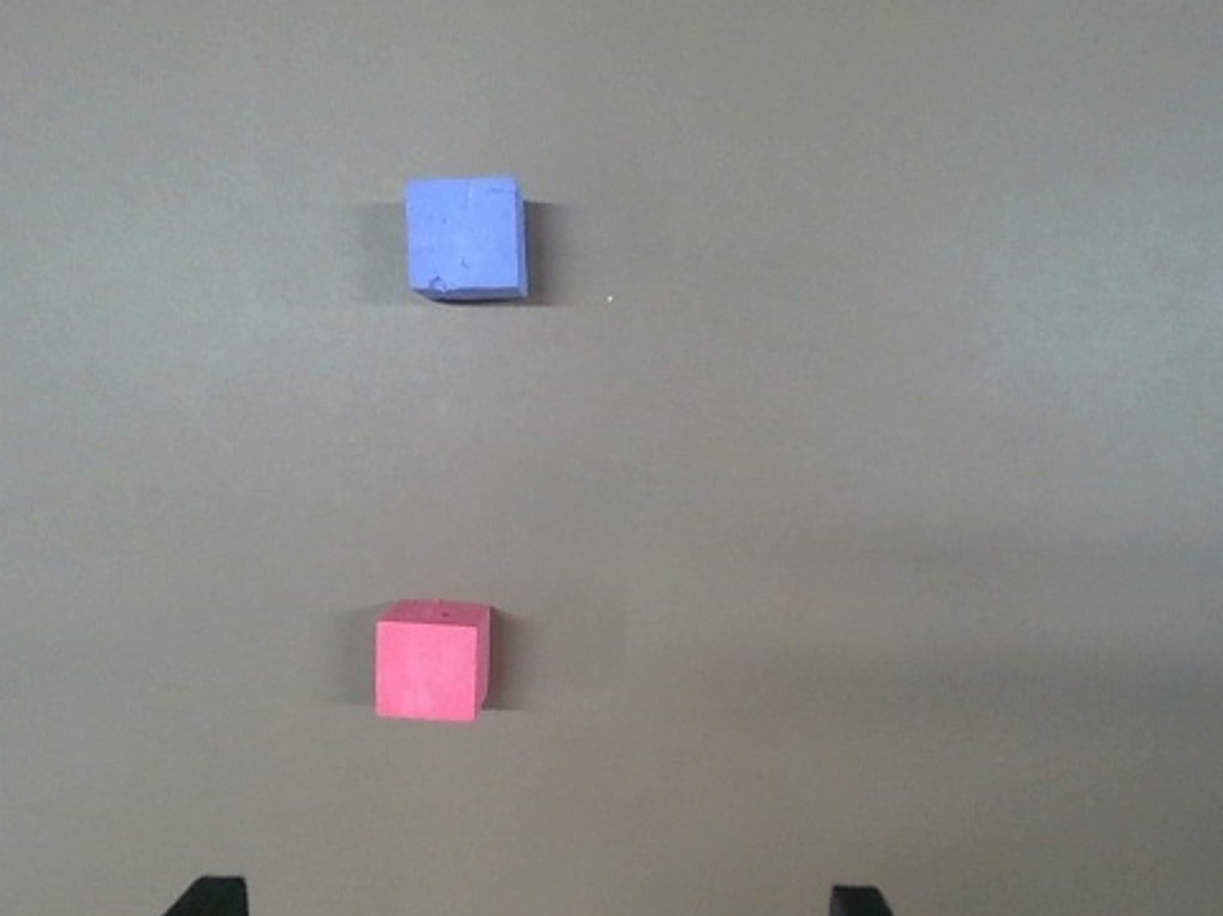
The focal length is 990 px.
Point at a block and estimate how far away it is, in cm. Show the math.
Position in the image: (468, 222)
Edge pixels: (466, 178), (466, 300)
Size in pixels = 300 - 178 = 122 px
Physical size: about 6.5 cm
Distance = focal length * physical size / size in pixels = 990 * 6.5 / 122 = 52.7 cm
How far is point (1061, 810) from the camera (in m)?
0.653
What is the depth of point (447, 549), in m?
0.629
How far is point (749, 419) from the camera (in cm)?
61.2
